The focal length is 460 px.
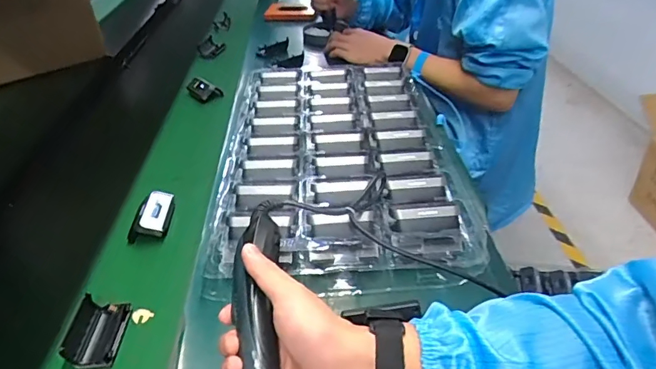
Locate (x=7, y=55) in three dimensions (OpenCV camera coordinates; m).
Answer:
(-0.760, -0.307, 1.102)

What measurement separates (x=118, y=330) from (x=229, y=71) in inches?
27.01

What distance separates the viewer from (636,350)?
1.117ft

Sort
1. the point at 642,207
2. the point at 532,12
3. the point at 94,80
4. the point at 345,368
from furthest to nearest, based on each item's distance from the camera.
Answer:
the point at 642,207, the point at 94,80, the point at 532,12, the point at 345,368

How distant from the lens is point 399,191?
1.782ft

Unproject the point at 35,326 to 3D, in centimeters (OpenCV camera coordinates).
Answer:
(-38.4, 18.7, 60.9)

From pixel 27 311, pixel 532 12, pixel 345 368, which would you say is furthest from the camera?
pixel 532 12

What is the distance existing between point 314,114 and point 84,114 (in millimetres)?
849

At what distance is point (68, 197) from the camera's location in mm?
1368

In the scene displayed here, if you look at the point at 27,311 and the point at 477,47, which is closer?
the point at 27,311

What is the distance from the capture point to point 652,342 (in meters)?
0.34

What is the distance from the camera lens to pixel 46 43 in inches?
43.08

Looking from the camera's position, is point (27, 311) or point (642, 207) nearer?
point (27, 311)

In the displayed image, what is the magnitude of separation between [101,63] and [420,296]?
1.04 meters

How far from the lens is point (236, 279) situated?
412 millimetres

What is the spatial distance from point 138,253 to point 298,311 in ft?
0.96

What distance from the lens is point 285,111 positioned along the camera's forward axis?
72.2 centimetres

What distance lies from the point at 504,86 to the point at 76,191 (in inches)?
47.48

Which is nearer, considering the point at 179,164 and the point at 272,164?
the point at 272,164

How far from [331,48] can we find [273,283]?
30.46 inches

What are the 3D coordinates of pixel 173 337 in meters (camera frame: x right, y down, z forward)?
(-0.152, 0.150, 0.456)

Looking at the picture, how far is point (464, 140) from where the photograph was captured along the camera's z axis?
3.052 feet

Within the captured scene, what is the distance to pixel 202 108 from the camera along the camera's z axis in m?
0.90
